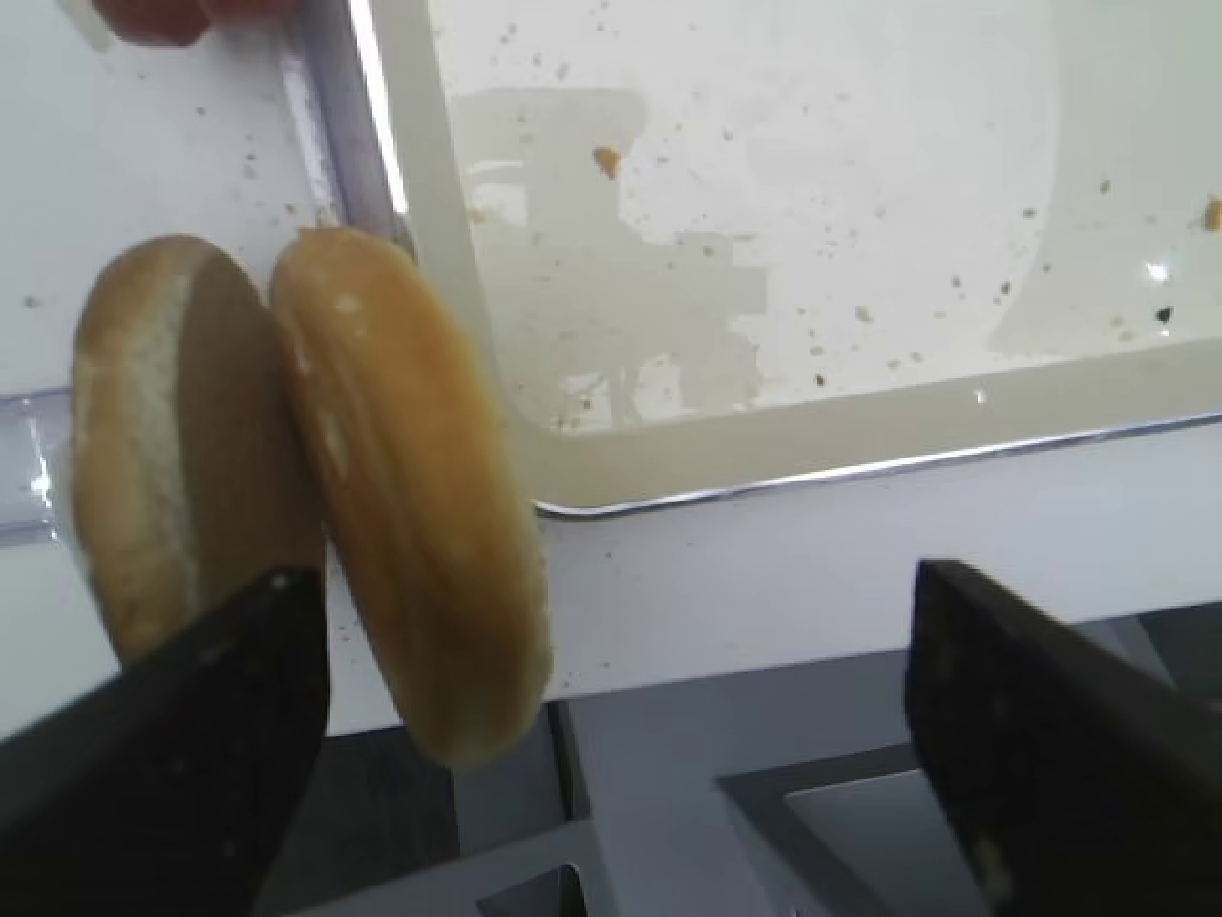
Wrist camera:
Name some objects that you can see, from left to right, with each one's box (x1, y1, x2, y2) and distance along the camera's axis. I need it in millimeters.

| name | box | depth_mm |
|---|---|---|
| bread roll | [73, 237, 323, 661] | 134 |
| bread roll | [271, 229, 552, 766] | 127 |
| white tray | [353, 0, 1222, 512] | 208 |

